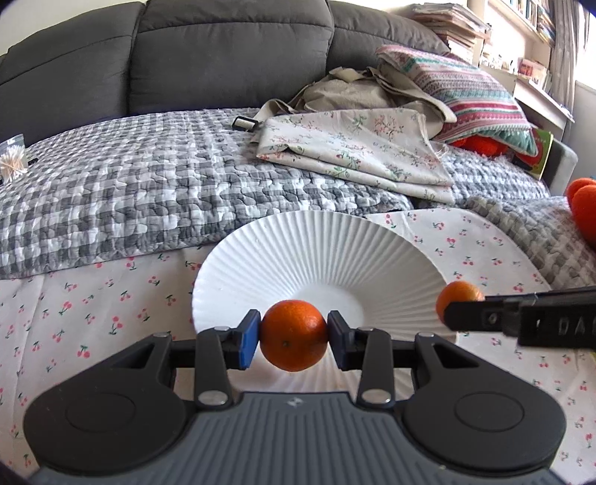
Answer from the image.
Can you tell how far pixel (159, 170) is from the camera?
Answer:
~31.0 centimeters
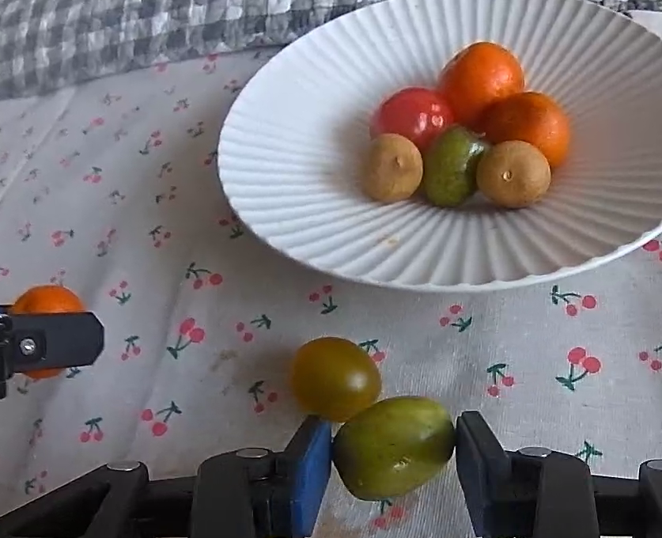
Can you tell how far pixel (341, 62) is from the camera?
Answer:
~29.9 centimeters
